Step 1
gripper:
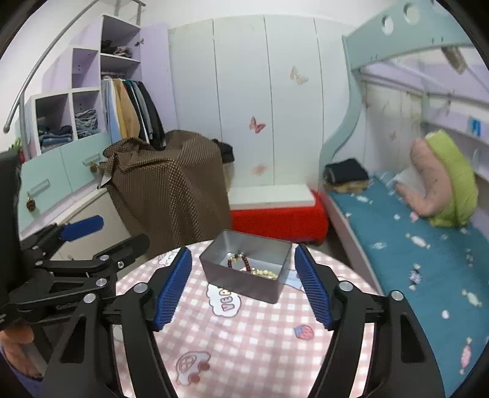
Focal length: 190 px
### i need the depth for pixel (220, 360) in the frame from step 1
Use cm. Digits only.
20.3

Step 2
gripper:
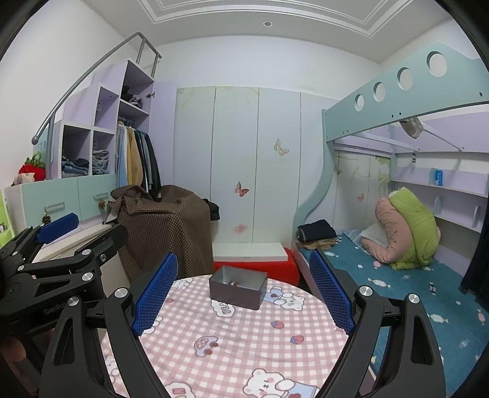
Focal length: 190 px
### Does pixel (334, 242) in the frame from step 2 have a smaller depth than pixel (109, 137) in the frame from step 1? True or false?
false

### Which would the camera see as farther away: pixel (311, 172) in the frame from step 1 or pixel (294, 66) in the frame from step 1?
pixel (311, 172) in the frame from step 1

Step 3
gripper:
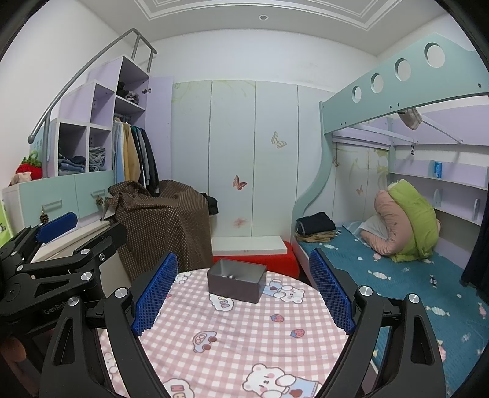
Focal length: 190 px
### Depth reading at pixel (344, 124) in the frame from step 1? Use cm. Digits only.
124.2

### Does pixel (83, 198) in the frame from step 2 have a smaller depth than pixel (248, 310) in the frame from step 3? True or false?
false

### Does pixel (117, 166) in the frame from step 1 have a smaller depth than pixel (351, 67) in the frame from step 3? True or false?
true

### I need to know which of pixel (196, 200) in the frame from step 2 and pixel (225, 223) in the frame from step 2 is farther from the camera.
pixel (225, 223) in the frame from step 2

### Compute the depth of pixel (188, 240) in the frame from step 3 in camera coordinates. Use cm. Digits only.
101.6

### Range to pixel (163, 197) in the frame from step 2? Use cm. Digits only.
154.1

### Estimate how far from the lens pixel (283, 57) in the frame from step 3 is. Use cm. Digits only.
144.7

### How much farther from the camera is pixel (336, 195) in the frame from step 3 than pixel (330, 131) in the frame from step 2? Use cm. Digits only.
22.9

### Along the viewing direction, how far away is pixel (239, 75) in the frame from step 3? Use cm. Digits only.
149.5

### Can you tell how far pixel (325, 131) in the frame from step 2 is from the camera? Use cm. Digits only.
155.9

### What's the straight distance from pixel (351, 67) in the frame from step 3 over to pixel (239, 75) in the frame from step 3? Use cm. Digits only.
130.1

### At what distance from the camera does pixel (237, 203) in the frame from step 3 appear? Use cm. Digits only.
173.1

